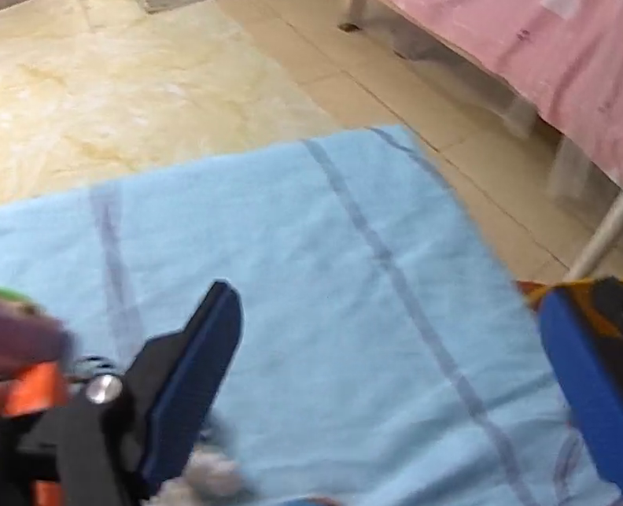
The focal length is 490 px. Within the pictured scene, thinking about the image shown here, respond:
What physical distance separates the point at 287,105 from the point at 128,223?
1.33 meters

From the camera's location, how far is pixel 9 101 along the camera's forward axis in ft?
4.93

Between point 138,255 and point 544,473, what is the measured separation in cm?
27.5

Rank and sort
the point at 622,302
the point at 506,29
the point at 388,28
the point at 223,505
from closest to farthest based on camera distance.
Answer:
1. the point at 622,302
2. the point at 223,505
3. the point at 506,29
4. the point at 388,28

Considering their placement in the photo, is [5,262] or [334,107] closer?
[5,262]

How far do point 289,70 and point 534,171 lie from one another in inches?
36.66

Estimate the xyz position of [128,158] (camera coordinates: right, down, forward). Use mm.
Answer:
(-561, -264, 1381)

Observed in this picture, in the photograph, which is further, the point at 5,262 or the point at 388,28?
the point at 388,28

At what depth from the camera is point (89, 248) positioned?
0.988 feet

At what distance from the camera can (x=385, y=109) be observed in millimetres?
1570

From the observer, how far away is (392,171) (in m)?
0.35

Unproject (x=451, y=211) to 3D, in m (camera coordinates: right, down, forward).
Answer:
(0.100, -0.029, 0.337)

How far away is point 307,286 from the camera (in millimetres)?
298

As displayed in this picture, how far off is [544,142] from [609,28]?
1.839ft

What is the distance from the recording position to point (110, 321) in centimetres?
27.4

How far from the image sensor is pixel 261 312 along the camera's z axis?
28.6cm

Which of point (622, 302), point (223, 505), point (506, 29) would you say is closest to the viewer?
point (622, 302)

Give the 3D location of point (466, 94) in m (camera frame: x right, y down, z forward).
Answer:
(0.542, -0.555, 1.588)

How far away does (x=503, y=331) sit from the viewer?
0.28 m

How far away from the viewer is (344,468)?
0.23 m

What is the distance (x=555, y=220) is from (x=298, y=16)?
1359 millimetres

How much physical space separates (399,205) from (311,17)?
1.85m

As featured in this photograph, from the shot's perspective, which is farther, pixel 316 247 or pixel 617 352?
pixel 316 247
